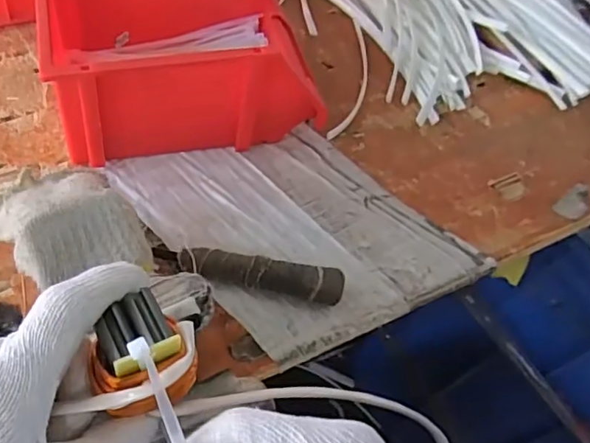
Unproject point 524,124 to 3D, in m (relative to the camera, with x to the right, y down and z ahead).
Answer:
(0.221, -0.095, 0.653)

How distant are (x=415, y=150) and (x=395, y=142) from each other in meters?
0.019

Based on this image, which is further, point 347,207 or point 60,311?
point 347,207

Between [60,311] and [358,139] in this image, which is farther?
[358,139]

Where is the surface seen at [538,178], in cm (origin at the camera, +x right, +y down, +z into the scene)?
(22.1, -3.9, 61.4)

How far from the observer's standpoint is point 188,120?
1.679ft

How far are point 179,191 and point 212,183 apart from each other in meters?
0.032

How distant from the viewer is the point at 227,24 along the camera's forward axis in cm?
60.1

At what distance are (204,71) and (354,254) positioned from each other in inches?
7.86

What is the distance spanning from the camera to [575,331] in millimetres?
744

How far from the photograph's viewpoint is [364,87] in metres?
0.645

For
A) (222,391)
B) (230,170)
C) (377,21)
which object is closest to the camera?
(222,391)

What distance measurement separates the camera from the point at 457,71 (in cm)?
66.7

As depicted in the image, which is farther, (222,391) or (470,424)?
(470,424)

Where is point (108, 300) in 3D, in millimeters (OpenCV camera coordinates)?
(-82, 34, 234)

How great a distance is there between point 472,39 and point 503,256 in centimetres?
27.2

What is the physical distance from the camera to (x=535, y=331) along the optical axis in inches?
31.16

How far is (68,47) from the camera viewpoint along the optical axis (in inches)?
21.76

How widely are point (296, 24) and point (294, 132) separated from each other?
0.578 ft

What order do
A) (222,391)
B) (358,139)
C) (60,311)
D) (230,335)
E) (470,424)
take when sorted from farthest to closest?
(470,424)
(358,139)
(230,335)
(222,391)
(60,311)

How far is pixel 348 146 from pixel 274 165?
0.082 m

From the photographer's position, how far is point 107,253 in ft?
1.082

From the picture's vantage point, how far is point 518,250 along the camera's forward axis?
55.3cm
